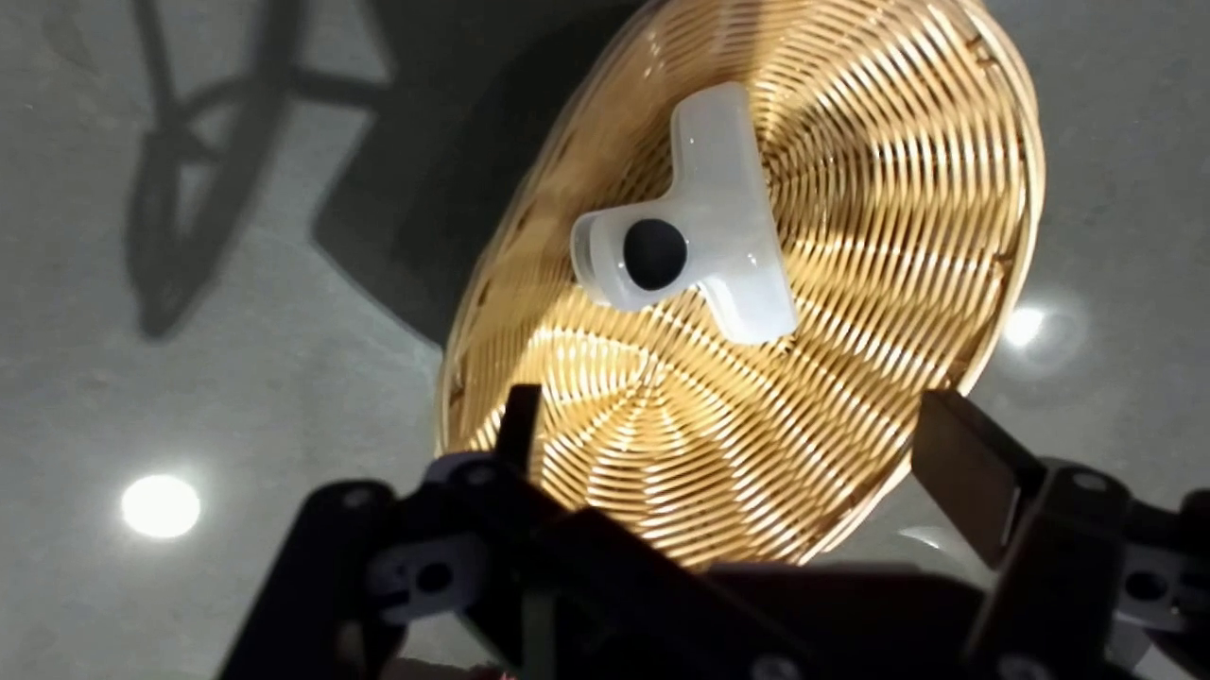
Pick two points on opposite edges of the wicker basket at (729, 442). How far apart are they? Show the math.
Real size ≈ 15.4 cm
Edges: (544, 148), (988, 357)
Apparent size = √((988 − 544)² + (357 − 148)²) = 491 px
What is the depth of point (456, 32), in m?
0.229
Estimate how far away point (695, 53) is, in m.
0.215
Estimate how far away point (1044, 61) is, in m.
0.259
